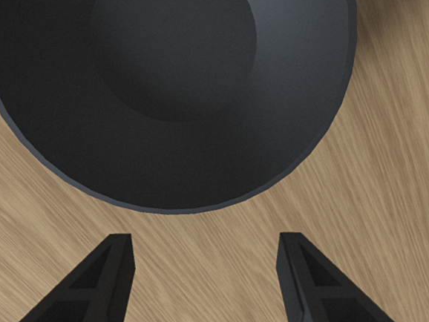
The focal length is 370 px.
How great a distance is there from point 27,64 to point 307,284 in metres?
0.136

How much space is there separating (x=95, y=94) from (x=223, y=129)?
2.43 inches

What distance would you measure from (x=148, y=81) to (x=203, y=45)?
0.030 metres

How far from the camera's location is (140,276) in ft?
0.769

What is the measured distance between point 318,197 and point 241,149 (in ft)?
0.213

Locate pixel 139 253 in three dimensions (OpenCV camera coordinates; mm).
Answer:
(-46, 57, 225)

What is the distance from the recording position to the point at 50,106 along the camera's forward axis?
15.5 cm

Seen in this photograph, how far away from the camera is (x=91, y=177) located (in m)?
0.161

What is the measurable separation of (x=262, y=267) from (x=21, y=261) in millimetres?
151

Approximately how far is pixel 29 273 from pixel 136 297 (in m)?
0.070

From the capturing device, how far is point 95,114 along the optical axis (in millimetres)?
168

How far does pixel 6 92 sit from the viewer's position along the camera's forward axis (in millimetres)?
140

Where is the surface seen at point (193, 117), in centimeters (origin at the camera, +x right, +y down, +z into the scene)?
(-1.0, -2.2, 17.8)

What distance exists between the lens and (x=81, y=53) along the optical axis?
16.0cm

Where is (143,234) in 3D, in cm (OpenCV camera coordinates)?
(-4.2, 4.4, 21.8)

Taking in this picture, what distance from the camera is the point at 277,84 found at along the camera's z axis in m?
0.163

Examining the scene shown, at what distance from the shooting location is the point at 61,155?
15.6 cm

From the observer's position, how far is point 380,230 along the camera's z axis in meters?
0.221
